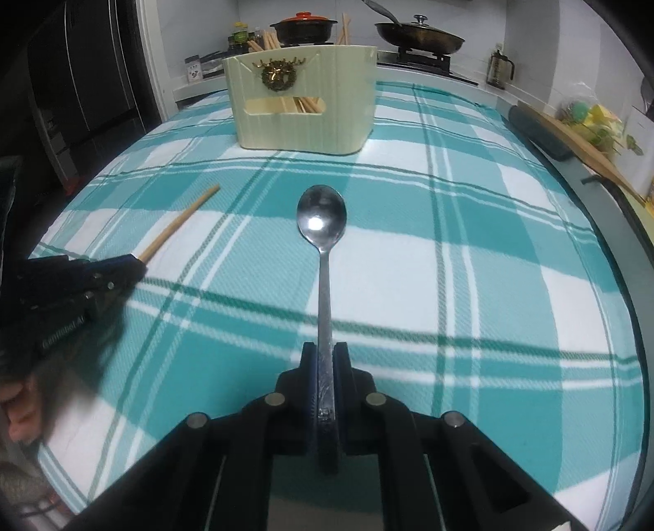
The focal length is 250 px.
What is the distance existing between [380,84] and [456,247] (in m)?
0.588

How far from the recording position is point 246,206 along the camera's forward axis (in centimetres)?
20.4

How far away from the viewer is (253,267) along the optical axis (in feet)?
0.527

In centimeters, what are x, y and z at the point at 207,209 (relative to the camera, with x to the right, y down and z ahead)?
(-10.6, -5.1, 20.4)

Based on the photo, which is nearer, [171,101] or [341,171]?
[341,171]

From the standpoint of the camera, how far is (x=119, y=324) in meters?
0.131

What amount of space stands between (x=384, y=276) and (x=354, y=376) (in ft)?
0.264

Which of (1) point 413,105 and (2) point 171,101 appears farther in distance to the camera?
(2) point 171,101

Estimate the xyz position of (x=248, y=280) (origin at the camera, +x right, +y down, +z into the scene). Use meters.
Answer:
(-0.049, 0.009, 0.154)

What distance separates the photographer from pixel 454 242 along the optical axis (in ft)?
0.564

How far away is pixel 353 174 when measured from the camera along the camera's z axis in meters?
0.230

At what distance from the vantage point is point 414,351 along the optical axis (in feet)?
0.402

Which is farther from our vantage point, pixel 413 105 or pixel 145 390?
pixel 413 105

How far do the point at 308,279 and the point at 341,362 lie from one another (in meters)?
0.068

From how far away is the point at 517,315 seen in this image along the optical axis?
0.426ft

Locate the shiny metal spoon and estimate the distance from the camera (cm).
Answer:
(322,228), 17.1 cm

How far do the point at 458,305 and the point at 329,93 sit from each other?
21.6cm

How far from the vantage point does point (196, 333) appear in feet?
0.429
